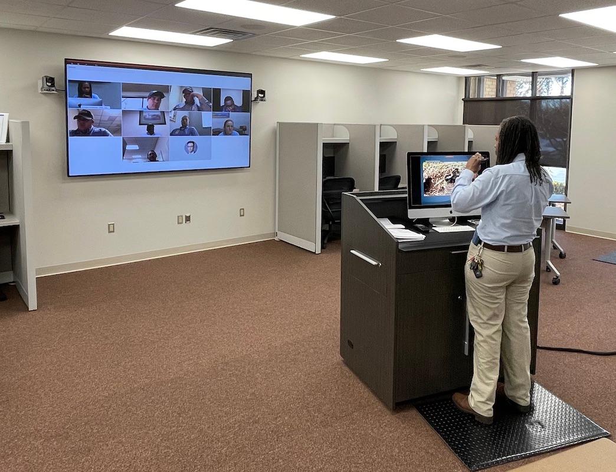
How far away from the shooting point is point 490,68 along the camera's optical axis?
6.99 metres

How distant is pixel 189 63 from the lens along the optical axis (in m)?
5.55

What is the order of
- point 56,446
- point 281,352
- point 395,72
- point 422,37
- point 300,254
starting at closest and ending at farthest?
point 56,446
point 281,352
point 422,37
point 300,254
point 395,72

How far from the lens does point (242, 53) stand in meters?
5.91

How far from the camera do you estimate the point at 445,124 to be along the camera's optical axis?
816cm

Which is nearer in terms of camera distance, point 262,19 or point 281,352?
point 281,352

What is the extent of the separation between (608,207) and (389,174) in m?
2.67

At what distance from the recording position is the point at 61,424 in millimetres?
2520

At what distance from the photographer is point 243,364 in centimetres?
318

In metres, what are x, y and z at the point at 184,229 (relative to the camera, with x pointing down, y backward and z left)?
(-0.07, -5.80, 1.30)

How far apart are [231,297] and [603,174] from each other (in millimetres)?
4964

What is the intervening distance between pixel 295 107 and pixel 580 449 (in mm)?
5617

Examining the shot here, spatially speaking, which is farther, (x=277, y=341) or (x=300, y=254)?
(x=300, y=254)

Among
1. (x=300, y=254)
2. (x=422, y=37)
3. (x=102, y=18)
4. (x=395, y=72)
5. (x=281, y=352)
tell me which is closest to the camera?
(x=281, y=352)

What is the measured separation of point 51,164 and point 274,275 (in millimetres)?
2196

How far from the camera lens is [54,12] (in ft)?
12.5

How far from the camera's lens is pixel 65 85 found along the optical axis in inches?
185

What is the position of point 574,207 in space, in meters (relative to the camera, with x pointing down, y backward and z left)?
(-0.36, -7.02, -3.40)

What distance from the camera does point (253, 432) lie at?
8.06 ft

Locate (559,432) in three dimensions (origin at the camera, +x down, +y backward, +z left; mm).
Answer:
(865, -2432, -1108)

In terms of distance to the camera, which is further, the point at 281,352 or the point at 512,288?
the point at 281,352

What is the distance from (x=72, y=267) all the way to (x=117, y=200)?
746 millimetres

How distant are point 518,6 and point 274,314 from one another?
2641 millimetres
